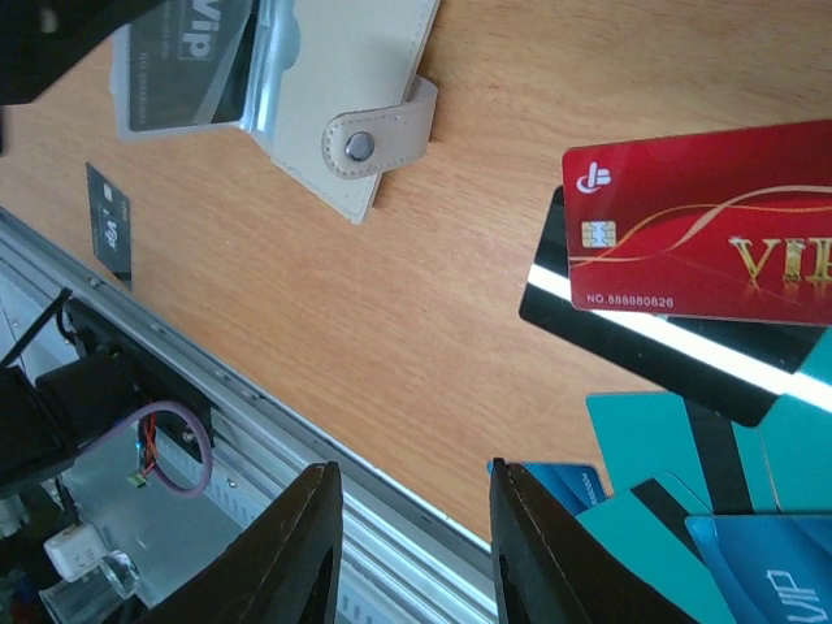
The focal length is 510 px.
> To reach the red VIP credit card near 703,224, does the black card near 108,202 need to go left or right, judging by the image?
Right
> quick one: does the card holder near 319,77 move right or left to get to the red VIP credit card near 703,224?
Right
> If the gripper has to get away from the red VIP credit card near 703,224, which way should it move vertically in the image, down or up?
Down
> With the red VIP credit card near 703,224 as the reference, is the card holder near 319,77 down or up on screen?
Up
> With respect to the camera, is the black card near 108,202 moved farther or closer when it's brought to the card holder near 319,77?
Closer
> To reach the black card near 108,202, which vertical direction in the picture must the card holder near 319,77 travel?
Down
